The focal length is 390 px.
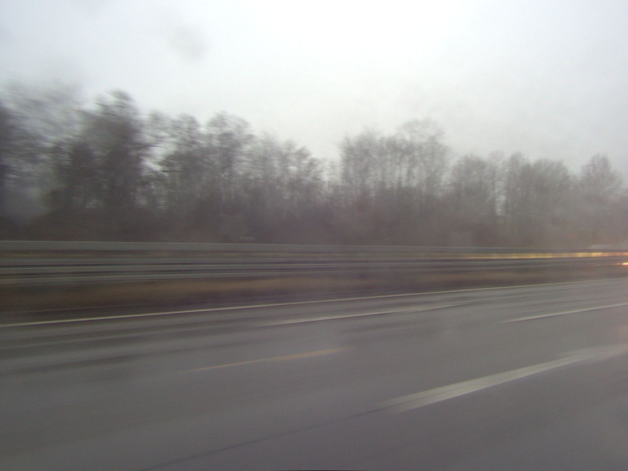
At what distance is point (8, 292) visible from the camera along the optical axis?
300 inches

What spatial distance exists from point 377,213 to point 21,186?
30.7 metres

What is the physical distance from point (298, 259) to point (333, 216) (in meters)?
30.4

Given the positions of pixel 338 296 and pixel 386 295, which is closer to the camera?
pixel 338 296

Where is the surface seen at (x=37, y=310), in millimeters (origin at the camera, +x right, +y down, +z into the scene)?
(-5121, 1330, 7291)

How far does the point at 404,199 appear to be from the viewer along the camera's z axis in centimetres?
5009

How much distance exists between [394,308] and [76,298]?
21.0 ft

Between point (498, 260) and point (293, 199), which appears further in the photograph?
point (293, 199)

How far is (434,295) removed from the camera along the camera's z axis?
9966 millimetres

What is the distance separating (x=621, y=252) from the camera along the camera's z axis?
124ft

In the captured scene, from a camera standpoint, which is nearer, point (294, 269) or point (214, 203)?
point (294, 269)

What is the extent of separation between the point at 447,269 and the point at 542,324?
7529 millimetres

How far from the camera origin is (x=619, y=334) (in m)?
6.02

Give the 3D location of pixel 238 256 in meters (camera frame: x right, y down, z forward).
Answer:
(-1.99, 0.52, 10.25)

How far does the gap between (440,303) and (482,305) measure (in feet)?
3.20

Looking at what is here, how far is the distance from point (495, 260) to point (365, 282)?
7.21m

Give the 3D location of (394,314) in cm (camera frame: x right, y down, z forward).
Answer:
(154, 145, 733)

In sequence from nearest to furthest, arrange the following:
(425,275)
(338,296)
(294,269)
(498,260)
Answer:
(338,296) → (294,269) → (425,275) → (498,260)

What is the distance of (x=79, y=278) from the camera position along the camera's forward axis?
26.6 ft

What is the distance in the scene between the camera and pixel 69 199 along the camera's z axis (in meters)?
28.1

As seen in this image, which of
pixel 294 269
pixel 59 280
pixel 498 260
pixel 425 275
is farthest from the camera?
pixel 498 260

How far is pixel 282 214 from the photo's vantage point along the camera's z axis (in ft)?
134

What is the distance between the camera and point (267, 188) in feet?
131
